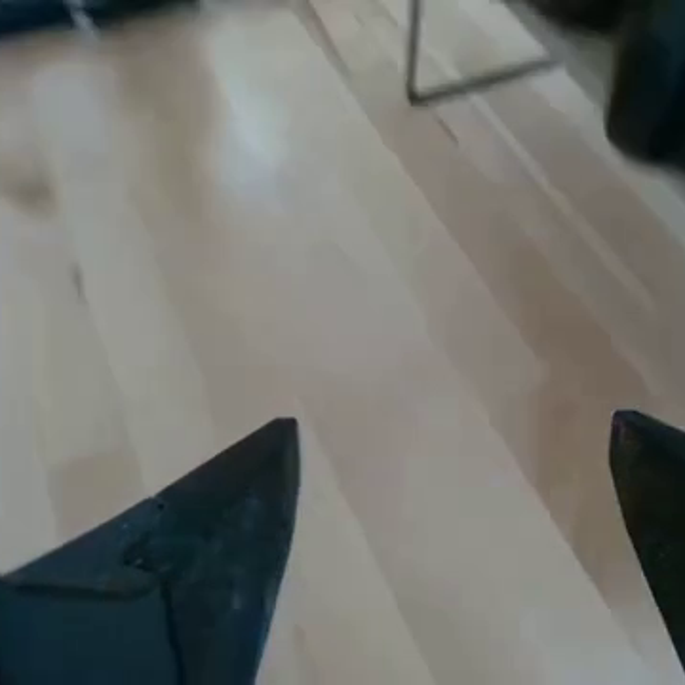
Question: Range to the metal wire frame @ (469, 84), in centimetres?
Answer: Roughly 50.7 cm from the viewpoint.

